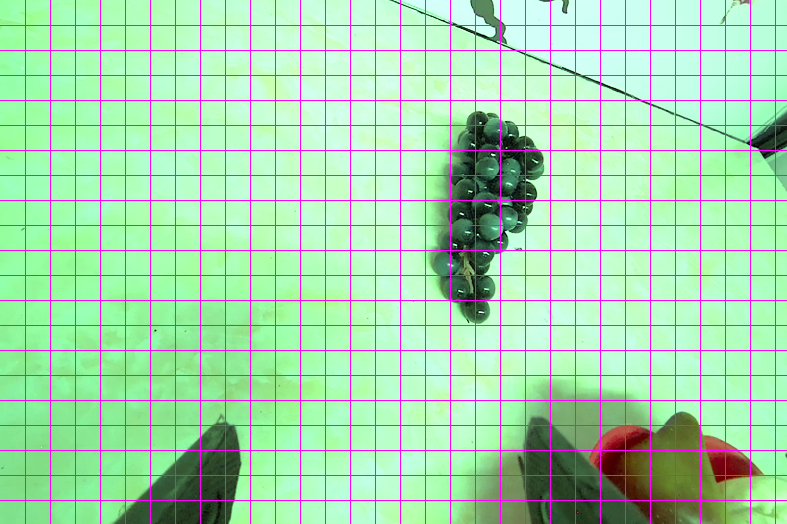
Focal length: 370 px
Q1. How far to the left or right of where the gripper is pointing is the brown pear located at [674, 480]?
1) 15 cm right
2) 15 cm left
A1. 1

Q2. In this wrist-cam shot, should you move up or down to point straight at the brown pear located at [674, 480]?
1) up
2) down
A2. 2

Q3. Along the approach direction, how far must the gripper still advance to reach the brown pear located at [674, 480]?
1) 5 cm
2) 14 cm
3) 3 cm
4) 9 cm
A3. 1

